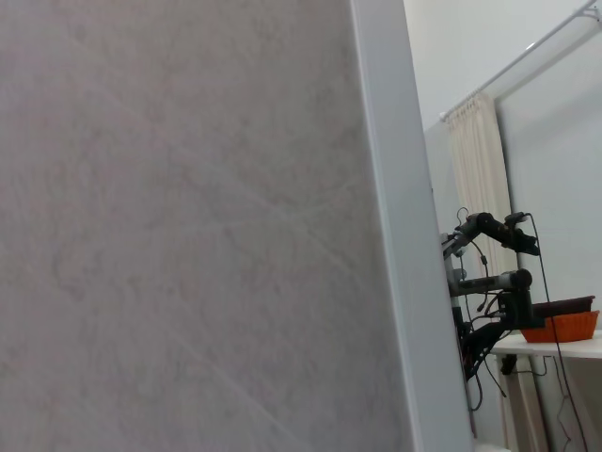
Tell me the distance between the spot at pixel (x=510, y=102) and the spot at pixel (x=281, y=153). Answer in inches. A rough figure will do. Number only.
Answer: 105
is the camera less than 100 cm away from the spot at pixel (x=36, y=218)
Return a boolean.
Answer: True
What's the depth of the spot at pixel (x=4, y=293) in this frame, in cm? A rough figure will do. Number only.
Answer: 50
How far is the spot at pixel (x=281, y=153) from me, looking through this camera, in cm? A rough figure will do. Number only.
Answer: 57
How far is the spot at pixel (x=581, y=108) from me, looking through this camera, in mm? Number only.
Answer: 2495
